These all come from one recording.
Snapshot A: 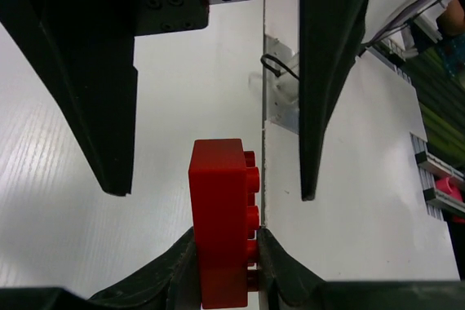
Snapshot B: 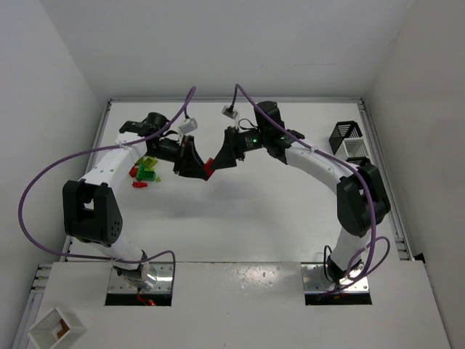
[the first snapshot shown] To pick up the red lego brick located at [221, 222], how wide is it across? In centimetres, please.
2.4 cm
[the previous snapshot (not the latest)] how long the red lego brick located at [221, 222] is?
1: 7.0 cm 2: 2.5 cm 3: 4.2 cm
1
